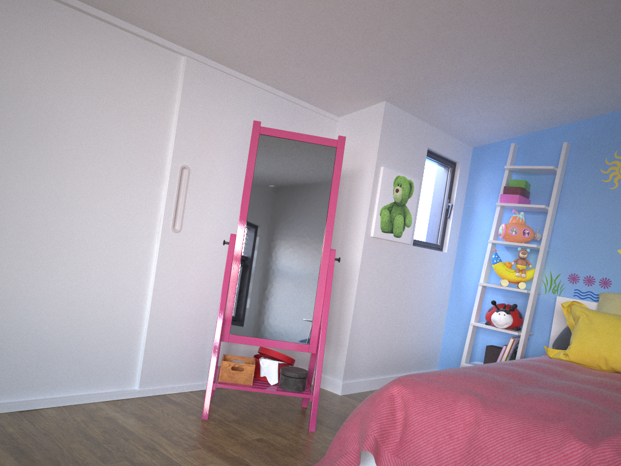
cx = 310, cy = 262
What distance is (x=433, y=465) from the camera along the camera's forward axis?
182cm

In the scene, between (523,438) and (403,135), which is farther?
(403,135)

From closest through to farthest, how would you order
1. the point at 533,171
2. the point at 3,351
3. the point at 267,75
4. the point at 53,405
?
the point at 3,351 → the point at 53,405 → the point at 267,75 → the point at 533,171

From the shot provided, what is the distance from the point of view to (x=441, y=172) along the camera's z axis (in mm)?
4021

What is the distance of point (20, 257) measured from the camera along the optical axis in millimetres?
2254

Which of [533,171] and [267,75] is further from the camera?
[533,171]

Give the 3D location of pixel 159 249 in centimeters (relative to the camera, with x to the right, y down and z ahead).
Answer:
(-76, -6, 271)

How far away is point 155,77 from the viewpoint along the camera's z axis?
2595 mm

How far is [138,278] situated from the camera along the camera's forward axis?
267 centimetres

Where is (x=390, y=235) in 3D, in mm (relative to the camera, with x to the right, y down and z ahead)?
(525, -179, 3505)

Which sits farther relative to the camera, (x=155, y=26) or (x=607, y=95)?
(x=607, y=95)

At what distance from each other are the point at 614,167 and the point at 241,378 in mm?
2767

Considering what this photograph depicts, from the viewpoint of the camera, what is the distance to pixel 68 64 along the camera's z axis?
7.53ft

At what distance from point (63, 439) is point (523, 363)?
2.13 metres

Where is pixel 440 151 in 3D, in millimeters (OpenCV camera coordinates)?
(934, -798, 3856)

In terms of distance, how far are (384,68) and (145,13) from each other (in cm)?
125

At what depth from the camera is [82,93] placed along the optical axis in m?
2.35

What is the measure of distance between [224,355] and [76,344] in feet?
2.29

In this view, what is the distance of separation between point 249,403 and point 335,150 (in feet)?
4.68

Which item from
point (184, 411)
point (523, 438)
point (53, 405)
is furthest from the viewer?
point (184, 411)

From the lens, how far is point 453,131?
3.84 m

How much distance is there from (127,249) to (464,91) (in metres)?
2.13

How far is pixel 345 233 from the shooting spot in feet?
11.3
